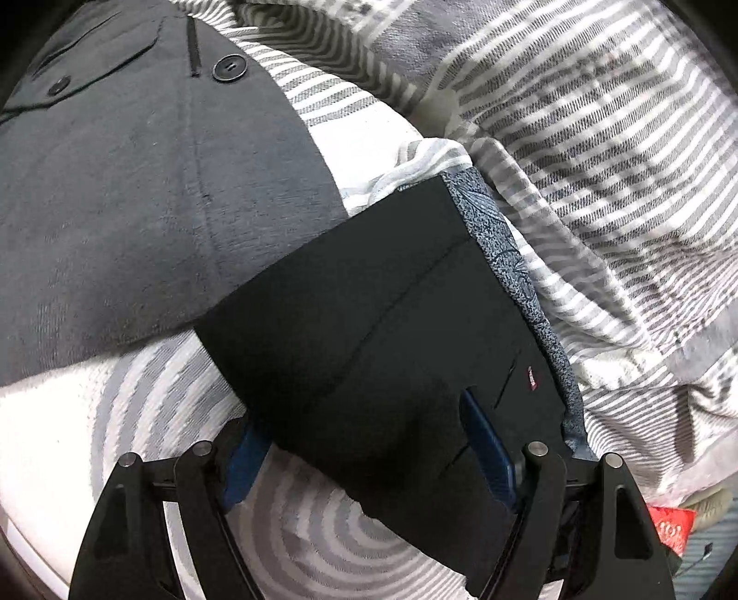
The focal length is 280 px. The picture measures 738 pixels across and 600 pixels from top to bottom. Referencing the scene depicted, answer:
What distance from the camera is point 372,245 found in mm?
131

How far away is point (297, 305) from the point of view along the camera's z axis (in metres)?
0.116

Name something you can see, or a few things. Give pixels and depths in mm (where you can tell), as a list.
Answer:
- pants [369,323]: 126 mm
- grey buttoned garment [139,184]

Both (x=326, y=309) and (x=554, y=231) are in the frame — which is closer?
(x=326, y=309)

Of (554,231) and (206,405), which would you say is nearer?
(206,405)

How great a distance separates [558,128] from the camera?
0.135 m

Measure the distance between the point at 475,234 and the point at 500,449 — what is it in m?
0.123

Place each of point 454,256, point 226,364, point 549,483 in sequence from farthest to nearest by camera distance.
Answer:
1. point 454,256
2. point 226,364
3. point 549,483

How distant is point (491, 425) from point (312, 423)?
0.243 ft

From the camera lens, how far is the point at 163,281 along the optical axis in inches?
3.94

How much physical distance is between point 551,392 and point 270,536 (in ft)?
0.708

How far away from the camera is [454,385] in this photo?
0.455 feet

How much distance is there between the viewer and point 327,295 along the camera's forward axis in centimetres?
12.1

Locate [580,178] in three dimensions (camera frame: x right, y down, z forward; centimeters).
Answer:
(15.4, -10.0, 15.1)

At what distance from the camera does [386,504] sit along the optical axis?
128mm

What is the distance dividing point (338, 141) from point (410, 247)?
10.1 cm

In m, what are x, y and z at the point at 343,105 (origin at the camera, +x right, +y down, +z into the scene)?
(-0.022, -0.158, 0.173)

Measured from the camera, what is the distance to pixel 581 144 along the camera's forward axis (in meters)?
0.133
